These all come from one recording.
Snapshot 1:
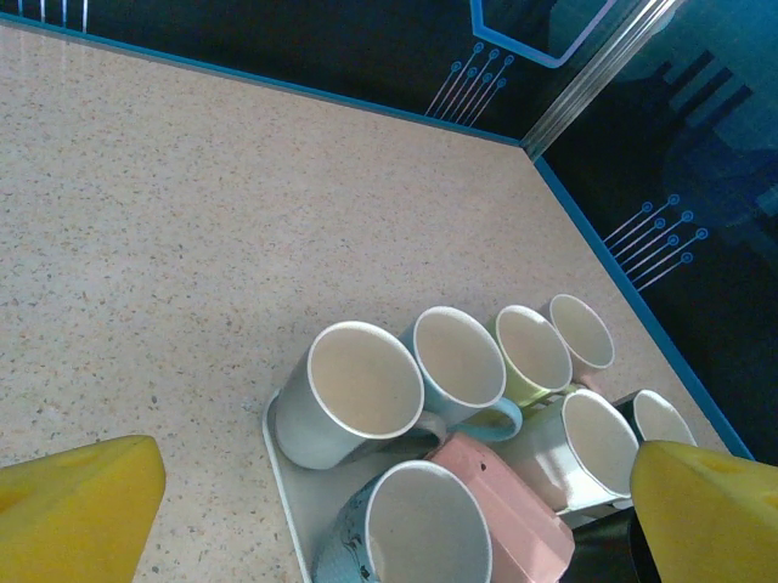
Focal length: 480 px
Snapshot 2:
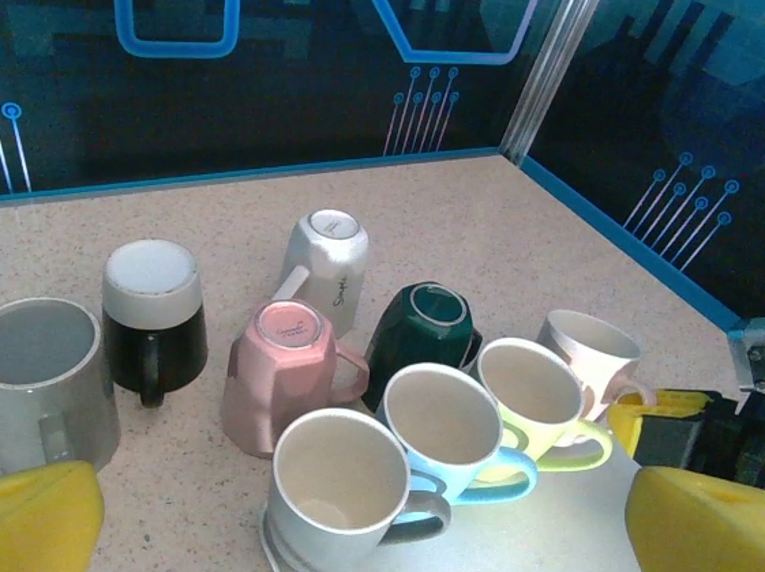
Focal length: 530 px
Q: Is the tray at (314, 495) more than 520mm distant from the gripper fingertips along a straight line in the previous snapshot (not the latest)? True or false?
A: false
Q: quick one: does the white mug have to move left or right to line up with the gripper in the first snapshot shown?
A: right
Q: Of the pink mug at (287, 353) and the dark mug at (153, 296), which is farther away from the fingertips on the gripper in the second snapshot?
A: dark mug
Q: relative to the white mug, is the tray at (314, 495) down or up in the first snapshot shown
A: down
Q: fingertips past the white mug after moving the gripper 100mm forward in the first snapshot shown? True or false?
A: false
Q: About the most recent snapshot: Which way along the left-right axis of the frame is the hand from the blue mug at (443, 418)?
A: left
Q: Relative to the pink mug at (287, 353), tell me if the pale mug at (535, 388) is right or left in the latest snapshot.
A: right
